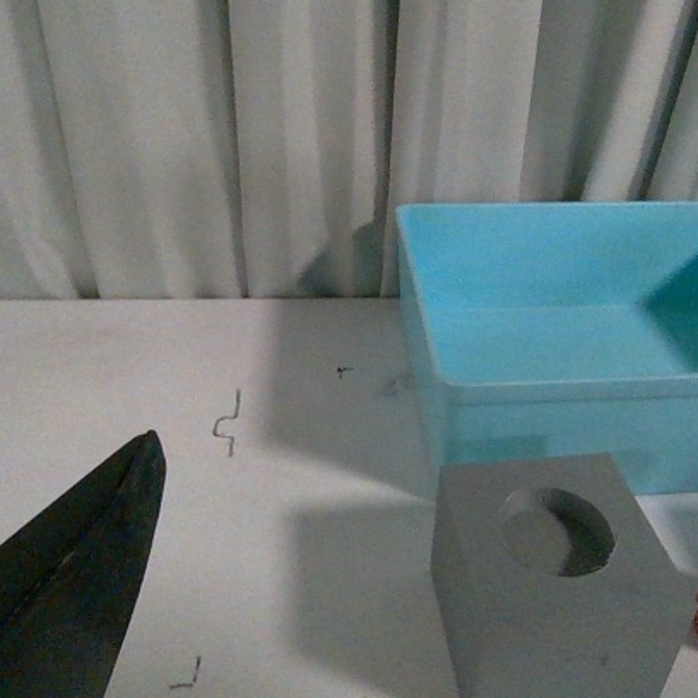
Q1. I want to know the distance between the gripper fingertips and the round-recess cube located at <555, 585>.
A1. around 21.9 centimetres

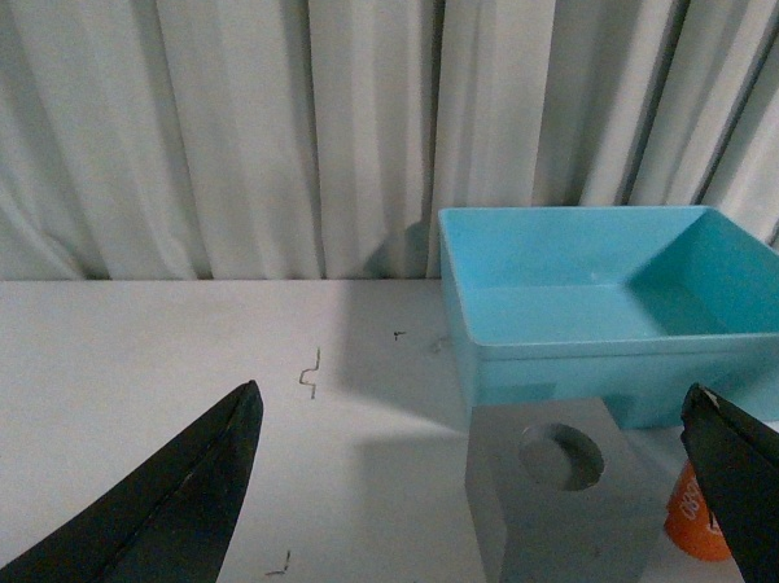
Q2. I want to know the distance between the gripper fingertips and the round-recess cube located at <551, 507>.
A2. around 21.5 centimetres

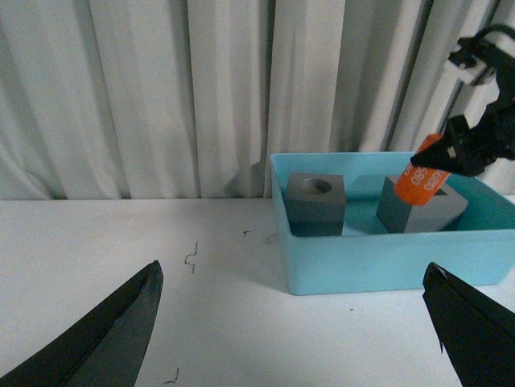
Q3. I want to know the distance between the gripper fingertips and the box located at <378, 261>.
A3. around 32.8 centimetres

